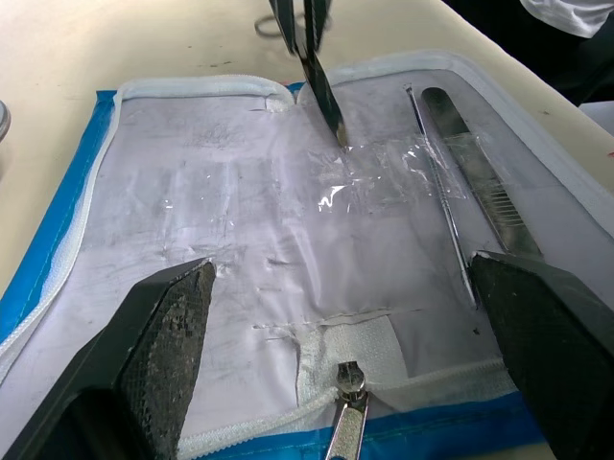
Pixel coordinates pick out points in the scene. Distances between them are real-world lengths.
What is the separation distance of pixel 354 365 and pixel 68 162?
136 millimetres

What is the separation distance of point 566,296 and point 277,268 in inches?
2.74

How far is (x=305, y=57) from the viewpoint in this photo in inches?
7.22

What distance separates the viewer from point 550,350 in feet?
0.22

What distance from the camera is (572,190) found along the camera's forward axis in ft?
0.40

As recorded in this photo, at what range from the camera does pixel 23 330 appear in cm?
9.6

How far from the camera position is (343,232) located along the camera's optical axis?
0.381 ft

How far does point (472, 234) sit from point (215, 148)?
0.10 metres

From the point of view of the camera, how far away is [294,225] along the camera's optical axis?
0.12 meters

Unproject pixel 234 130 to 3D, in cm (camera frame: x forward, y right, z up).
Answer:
(15.6, -3.0, 4.0)

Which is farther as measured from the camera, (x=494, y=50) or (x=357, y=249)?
(x=494, y=50)

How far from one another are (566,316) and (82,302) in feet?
0.38

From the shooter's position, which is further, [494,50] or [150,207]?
[494,50]

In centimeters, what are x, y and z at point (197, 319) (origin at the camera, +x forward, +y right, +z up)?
(8.8, -2.6, -2.1)

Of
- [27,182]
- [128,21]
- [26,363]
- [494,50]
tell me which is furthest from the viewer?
[128,21]

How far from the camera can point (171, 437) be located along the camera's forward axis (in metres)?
0.07

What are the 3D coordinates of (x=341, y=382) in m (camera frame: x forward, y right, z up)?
(0.087, 0.008, -0.035)

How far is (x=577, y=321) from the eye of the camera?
6.1 centimetres

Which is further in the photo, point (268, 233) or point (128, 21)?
point (128, 21)

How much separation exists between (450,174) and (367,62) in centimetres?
8.5

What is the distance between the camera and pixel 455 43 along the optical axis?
208mm

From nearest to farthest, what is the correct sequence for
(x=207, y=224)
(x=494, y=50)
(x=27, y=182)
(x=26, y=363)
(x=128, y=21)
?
(x=26, y=363) < (x=207, y=224) < (x=27, y=182) < (x=494, y=50) < (x=128, y=21)

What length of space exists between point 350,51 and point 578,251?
0.16m
